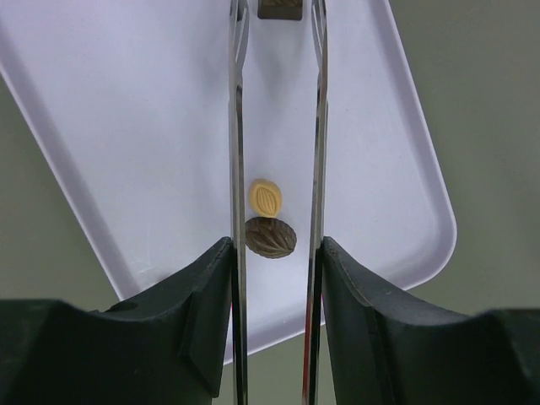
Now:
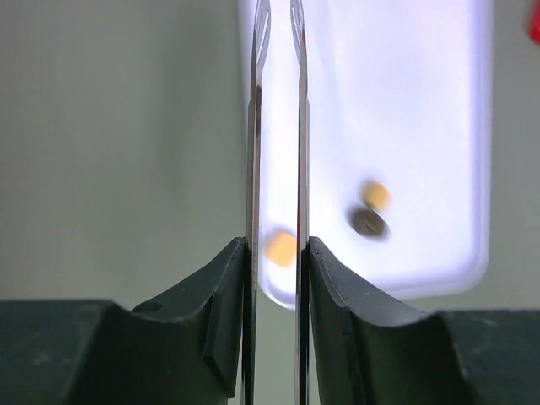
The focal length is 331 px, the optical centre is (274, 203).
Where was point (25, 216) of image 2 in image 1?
out of view
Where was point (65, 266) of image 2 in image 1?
out of view
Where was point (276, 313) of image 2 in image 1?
hidden
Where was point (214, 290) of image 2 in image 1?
on the gripper
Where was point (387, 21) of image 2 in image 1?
out of view
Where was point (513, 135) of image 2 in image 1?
[473, 45]
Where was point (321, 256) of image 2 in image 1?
on the gripper
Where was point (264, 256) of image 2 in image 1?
hidden
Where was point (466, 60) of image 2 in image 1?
out of view
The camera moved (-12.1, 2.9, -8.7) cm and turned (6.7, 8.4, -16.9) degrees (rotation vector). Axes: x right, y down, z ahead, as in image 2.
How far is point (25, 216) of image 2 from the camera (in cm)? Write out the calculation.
Same point in image 1: out of view, so can't triangulate
Estimated depth ≈ 25.2 cm
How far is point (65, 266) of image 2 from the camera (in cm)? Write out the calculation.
Same point in image 1: out of view, so can't triangulate
Estimated depth ≈ 26.0 cm
